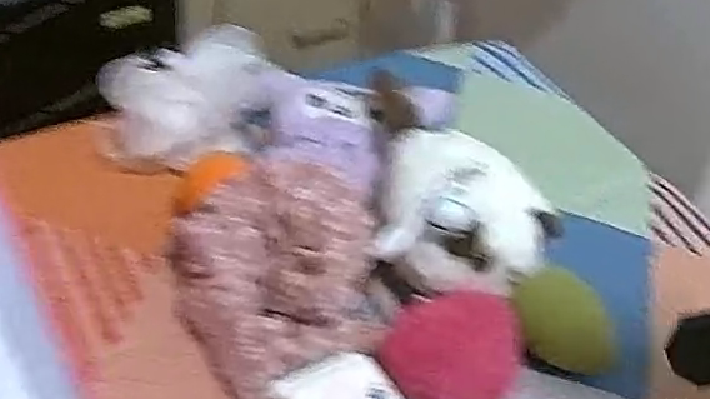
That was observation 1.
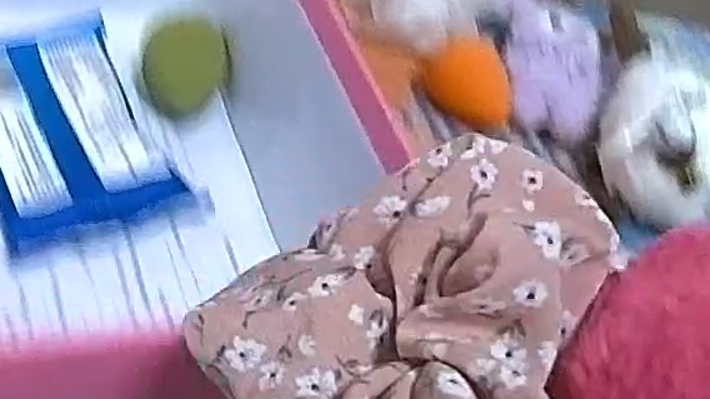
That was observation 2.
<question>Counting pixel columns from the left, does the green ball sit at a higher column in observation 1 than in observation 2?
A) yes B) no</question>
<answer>A</answer>
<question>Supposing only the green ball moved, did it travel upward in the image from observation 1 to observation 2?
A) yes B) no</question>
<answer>A</answer>
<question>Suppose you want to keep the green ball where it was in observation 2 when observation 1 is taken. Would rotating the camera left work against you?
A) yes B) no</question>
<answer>A</answer>
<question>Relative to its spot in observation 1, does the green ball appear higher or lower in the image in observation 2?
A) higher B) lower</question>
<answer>A</answer>
